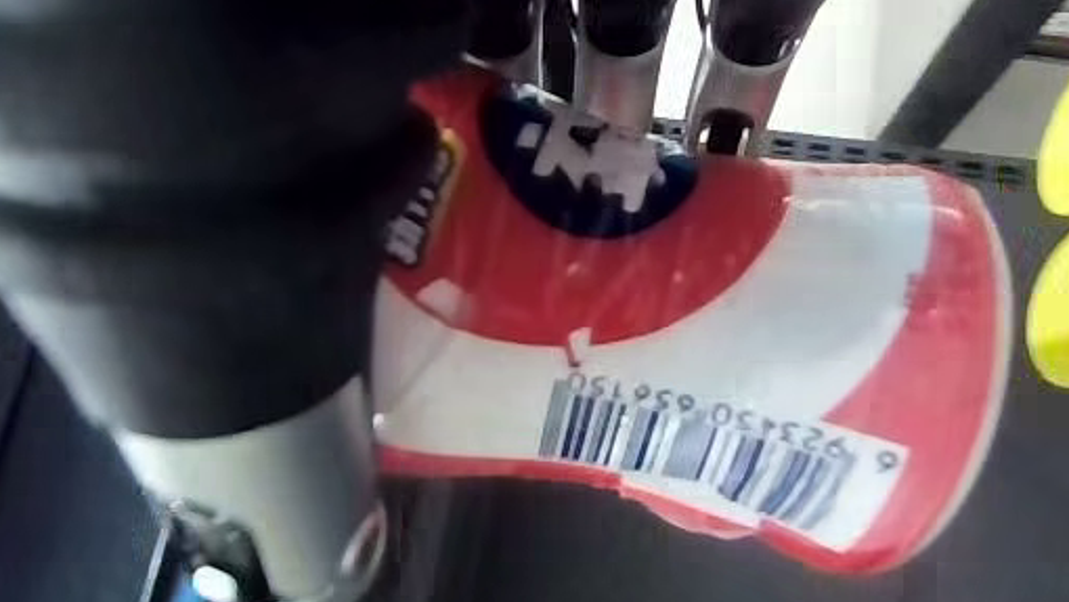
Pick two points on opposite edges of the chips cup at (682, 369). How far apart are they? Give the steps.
Actual size: about 5.3 cm
Endpoints: (651, 510), (729, 158)
Size in the image = sqrt((729 - 651)^2 + (510 - 158)^2) = 361 px
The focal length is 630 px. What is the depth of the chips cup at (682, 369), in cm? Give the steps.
Distance = focal length * actual size / size in the image = 630 * 5.3 / 361 = 9.2 cm
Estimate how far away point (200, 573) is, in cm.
7.6
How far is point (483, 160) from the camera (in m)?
0.09
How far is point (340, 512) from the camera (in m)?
0.08
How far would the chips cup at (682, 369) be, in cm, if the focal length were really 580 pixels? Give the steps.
Distance = focal length * actual size / size in the image = 580 * 5.3 / 361 = 8.5 cm
